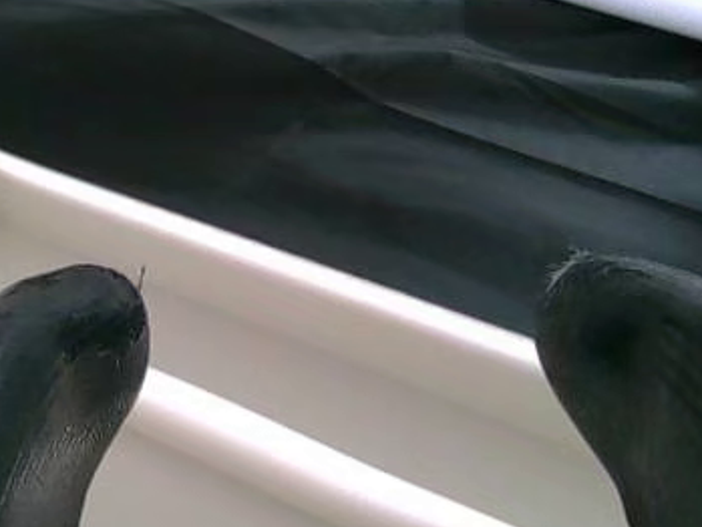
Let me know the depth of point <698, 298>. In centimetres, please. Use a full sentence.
The z-distance from the camera to point <698, 298> is 7.8 cm.

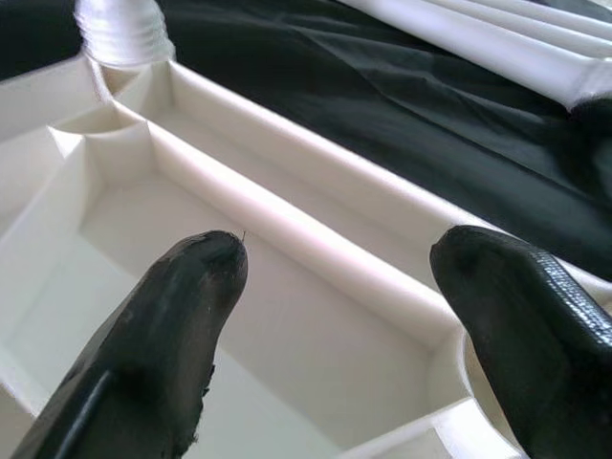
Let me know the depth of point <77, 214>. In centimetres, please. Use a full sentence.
The z-distance from the camera to point <77, 214> is 21.8 cm.

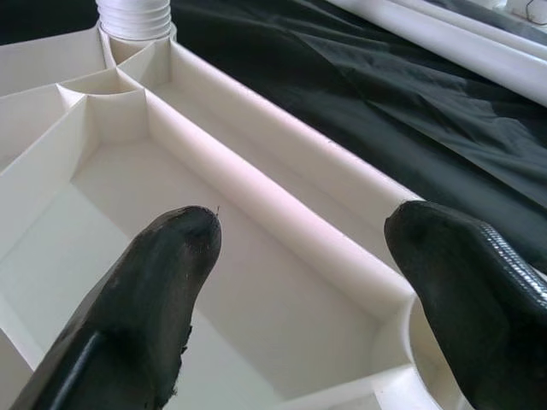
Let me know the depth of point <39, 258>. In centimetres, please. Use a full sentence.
The z-distance from the camera to point <39, 258> is 16.5 cm.

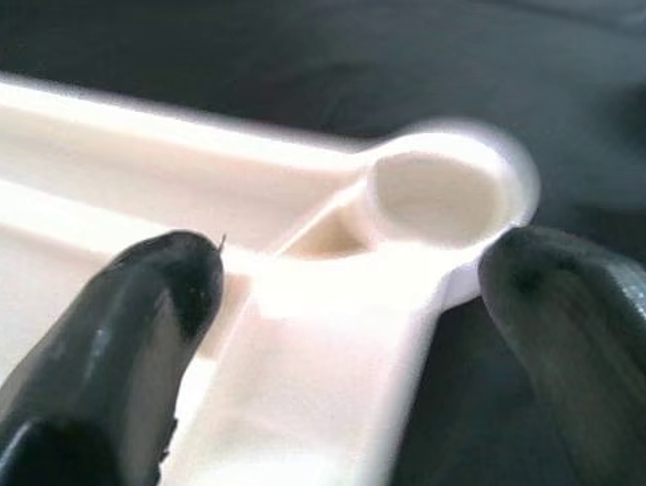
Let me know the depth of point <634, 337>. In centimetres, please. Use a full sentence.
The z-distance from the camera to point <634, 337> is 6.5 cm.

